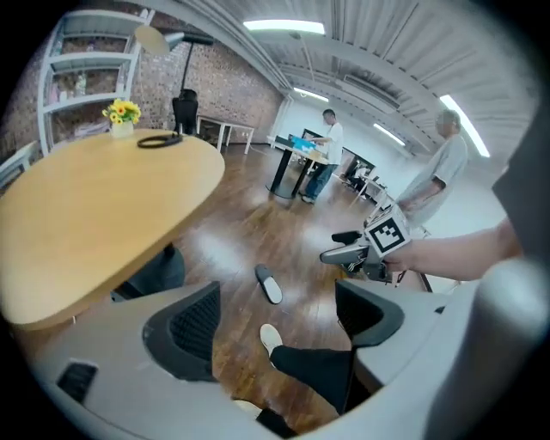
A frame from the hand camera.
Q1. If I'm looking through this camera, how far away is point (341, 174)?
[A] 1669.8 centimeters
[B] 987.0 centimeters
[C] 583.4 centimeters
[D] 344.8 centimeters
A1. [C]

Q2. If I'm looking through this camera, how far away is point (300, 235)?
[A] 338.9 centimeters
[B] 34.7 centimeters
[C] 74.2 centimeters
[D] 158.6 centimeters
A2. [D]

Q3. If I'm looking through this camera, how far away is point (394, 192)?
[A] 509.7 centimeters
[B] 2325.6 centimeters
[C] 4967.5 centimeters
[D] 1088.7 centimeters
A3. [A]

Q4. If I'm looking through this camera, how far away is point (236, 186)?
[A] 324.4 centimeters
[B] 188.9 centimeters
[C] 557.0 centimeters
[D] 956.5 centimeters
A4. [B]

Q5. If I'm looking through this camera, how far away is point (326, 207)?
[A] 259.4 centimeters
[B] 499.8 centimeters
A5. [A]

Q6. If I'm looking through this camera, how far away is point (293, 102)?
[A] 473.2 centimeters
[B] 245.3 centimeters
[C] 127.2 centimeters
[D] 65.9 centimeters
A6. [A]

